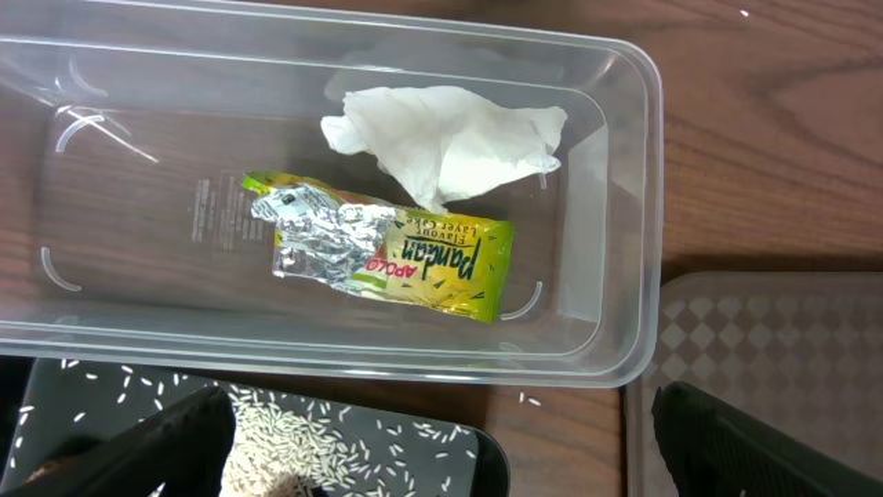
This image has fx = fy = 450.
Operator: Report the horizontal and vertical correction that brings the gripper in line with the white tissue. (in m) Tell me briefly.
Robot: 0.005 meters to the right and 0.024 meters up.
